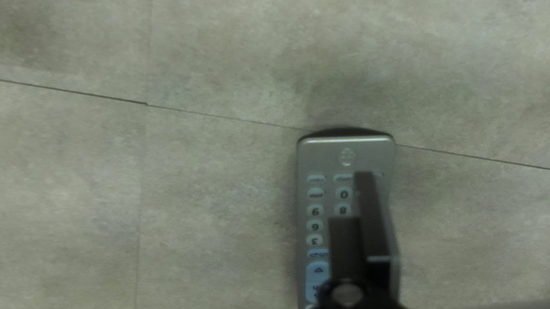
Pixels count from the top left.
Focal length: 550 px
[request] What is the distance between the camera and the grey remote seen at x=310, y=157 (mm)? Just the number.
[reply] 264
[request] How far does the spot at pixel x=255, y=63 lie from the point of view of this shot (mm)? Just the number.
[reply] 264
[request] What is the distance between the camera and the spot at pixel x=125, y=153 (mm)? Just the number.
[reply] 296
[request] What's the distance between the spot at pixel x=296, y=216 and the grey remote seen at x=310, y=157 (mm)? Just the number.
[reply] 44
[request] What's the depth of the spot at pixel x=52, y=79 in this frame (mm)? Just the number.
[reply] 269
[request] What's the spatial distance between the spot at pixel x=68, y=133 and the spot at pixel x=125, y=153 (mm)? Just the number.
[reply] 28
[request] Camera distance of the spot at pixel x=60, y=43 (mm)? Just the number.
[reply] 258
